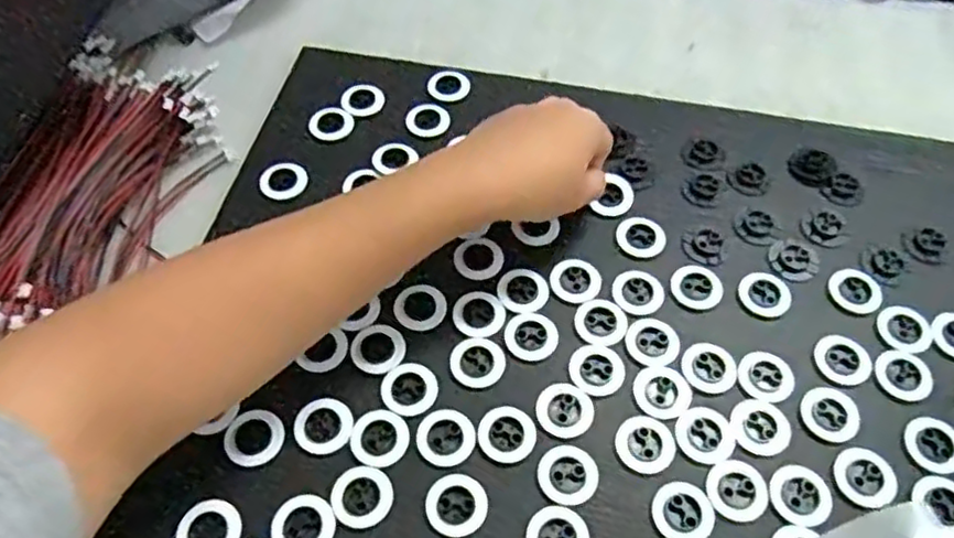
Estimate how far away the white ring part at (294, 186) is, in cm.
44.5
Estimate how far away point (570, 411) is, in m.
0.36
